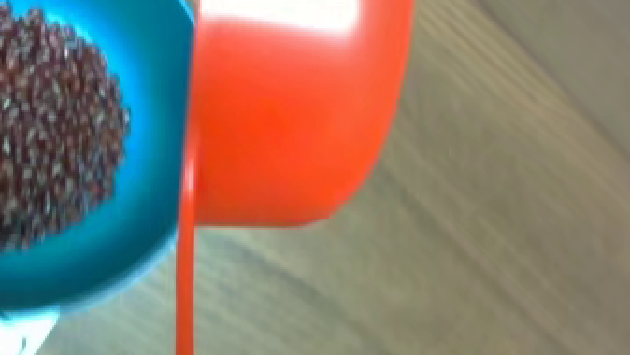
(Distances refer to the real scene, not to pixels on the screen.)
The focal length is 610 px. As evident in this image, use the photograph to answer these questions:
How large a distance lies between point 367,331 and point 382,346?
1.5cm

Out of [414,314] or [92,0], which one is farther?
[414,314]

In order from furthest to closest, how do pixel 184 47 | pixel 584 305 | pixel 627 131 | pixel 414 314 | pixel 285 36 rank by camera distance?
1. pixel 627 131
2. pixel 584 305
3. pixel 414 314
4. pixel 184 47
5. pixel 285 36

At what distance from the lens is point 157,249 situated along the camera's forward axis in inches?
9.30

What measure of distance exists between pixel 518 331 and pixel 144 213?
311mm

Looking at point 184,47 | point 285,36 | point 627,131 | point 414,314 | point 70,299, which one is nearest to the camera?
point 285,36

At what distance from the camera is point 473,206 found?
46.0 centimetres

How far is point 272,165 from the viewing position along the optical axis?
0.099 metres

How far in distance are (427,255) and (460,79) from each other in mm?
131

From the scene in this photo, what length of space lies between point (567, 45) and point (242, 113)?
19.14 inches

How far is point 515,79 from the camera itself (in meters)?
0.492

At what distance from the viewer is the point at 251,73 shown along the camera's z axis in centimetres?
9.2

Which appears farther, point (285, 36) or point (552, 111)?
point (552, 111)

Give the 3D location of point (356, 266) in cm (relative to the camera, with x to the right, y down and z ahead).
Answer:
(2.5, 5.8, 40.6)

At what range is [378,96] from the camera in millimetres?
102

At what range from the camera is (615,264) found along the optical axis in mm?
525

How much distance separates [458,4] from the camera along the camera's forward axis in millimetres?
473

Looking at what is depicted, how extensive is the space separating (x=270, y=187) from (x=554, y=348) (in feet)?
1.450

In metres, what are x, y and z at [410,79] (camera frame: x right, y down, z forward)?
(0.064, -0.068, 0.444)

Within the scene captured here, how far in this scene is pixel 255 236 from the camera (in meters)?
0.373

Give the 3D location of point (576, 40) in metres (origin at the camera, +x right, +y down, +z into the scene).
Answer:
(0.204, -0.109, 0.529)

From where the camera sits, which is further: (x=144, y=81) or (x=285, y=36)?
(x=144, y=81)

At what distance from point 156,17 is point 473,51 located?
0.919ft
